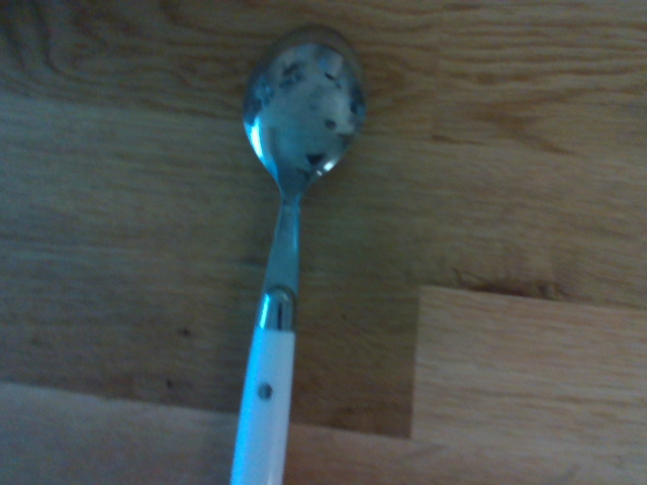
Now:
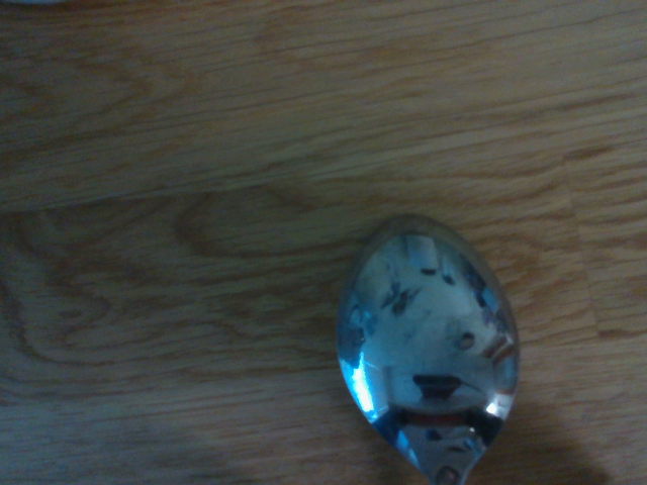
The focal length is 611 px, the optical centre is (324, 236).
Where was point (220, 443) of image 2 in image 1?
[160, 151]
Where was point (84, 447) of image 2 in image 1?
[73, 134]
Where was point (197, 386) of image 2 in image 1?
[152, 112]
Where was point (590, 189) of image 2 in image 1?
[459, 33]
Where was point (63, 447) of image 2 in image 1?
[60, 131]
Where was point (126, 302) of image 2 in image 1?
[117, 46]
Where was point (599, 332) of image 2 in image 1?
[432, 136]
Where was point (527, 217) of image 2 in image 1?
[406, 45]
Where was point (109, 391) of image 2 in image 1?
[95, 102]
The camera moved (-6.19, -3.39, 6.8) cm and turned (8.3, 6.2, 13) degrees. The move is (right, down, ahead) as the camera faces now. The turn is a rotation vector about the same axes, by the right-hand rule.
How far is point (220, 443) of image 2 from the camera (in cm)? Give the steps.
Same point in image 1: (160, 151)
Lens distortion: small
With the camera's turn undone = (160, 151) rotated by (-8.3, -6.2, -13) degrees = (83, 286)
Shift in y = 286 - 443 = -157 px
Pixels from centre = 286 - 236 = 50 px
Depth = (focal length * move down - pixels from centre * move ahead) / shift = (611 * (-3.39) - 50 * 6.8) / (-157) = (-2071.29 - 340) / (-157) = -2411.29 / (-157) = 15.4 cm
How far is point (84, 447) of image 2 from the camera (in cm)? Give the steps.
Same point in image 1: (73, 134)
Lens distortion: small
With the camera's turn undone = (73, 134) rotated by (-8.3, -6.2, -13) degrees = (-13, 289)
Shift in y = 289 - 447 = -158 px
Pixels from centre = 289 - 236 = 53 px
Depth = (focal length * move down - pixels from centre * move ahead) / shift = (611 * (-3.39) - 53 * 6.8) / (-158) = (-2071.29 - 360.4) / (-158) = -2431.69 / (-158) = 15.4 cm
